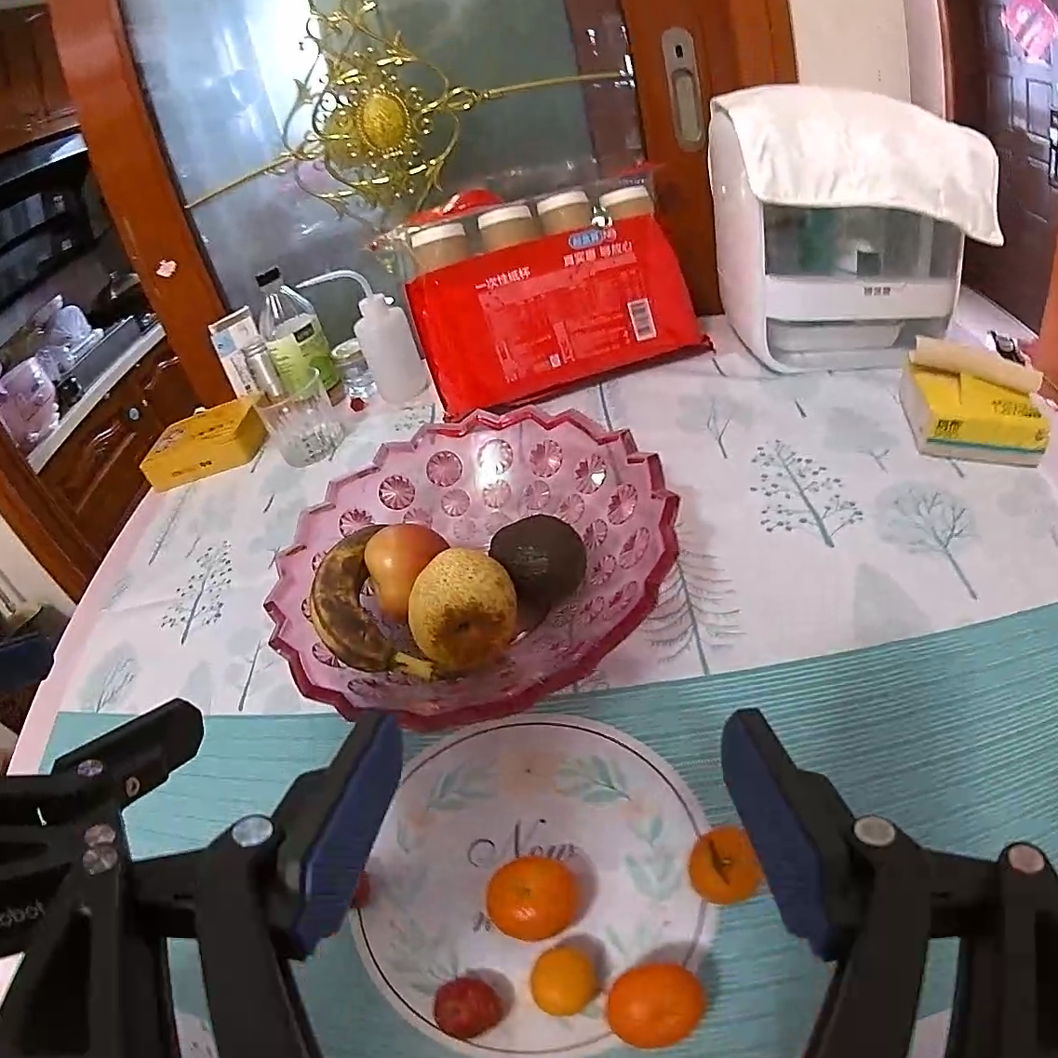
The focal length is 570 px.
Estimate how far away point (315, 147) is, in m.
0.512
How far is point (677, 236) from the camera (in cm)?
59.1
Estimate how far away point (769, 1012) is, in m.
0.197
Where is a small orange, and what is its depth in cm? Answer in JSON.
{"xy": [654, 1007], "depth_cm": 18.6}
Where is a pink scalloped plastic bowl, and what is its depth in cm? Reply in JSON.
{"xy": [484, 474], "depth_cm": 45.0}
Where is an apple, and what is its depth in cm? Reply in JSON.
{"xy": [396, 553], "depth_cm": 35.3}
